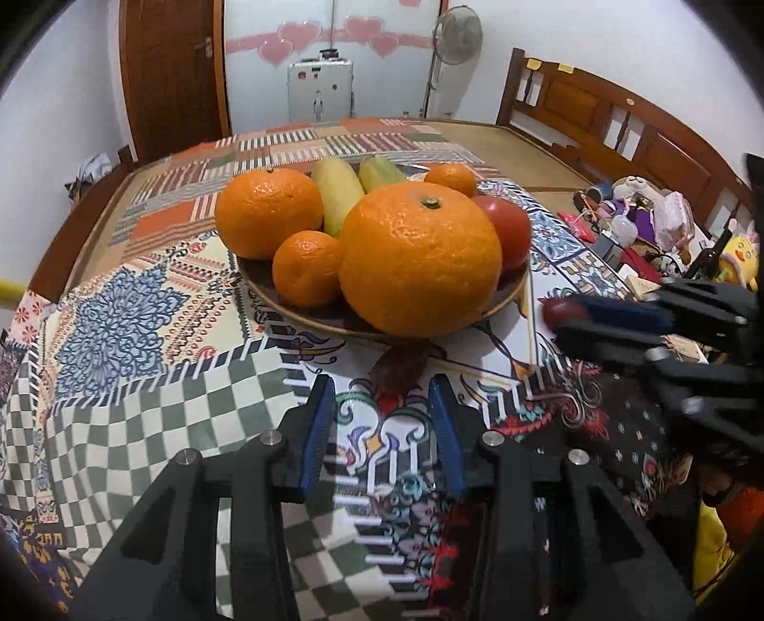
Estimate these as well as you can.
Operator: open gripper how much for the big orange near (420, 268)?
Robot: Approximately 5.7 centimetres.
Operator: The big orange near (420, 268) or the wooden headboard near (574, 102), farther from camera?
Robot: The wooden headboard.
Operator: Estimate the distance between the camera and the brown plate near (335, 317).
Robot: Approximately 13.7 centimetres.
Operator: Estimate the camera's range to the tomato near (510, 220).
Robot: Approximately 14.2 centimetres.
